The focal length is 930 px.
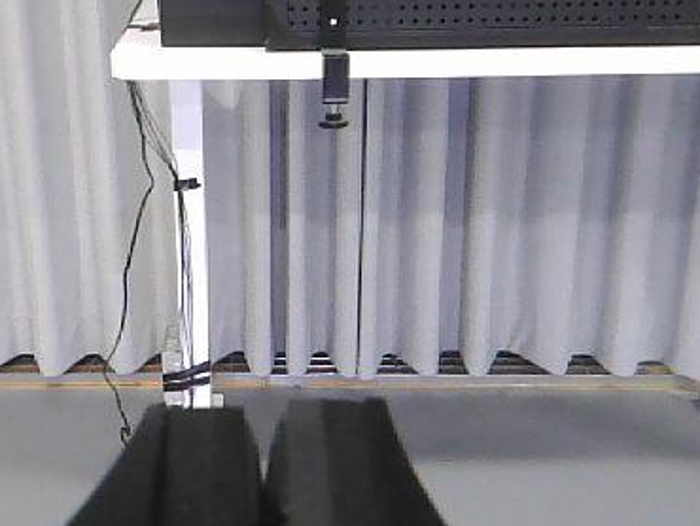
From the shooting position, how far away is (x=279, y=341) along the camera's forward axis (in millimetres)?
2014

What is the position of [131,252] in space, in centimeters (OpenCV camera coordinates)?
(-45.3, -2.1, 190.9)

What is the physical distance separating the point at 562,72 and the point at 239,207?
93.6 cm

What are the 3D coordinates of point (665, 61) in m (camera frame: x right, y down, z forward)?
(0.358, -0.232, 1.105)

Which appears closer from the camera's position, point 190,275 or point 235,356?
point 190,275

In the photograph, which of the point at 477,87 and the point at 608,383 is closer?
the point at 477,87

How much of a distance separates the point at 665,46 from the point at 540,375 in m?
1.086

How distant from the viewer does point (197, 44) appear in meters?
1.091

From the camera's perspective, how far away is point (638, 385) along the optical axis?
2.090m

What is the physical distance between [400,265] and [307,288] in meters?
0.200

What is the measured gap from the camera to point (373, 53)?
1.070 metres

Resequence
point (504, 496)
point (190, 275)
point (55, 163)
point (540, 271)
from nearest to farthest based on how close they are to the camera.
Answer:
point (190, 275), point (504, 496), point (55, 163), point (540, 271)

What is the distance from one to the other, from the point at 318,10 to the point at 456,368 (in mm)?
1170

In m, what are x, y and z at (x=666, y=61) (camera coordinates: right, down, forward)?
(0.360, -0.232, 1.105)

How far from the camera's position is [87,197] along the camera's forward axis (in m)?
1.872

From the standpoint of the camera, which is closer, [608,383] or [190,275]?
[190,275]

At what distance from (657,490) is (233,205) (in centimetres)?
94.9

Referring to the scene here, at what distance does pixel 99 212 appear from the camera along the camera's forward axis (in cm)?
186.9

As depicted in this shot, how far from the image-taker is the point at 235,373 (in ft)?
6.675

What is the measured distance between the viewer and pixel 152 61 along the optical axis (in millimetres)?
1045

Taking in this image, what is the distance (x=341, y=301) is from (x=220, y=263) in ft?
0.868

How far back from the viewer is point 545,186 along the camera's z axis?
191.5cm

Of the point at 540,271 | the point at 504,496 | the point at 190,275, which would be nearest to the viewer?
the point at 190,275
